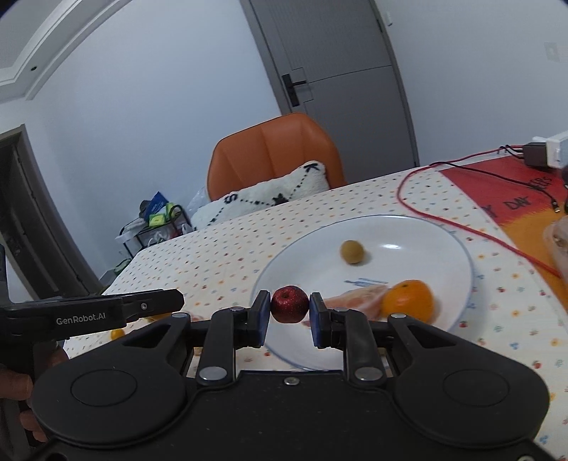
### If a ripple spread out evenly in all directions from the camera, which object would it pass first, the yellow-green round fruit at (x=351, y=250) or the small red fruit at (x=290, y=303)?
the small red fruit

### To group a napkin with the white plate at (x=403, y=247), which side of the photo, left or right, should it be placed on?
right

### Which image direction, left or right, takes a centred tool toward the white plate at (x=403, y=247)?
right

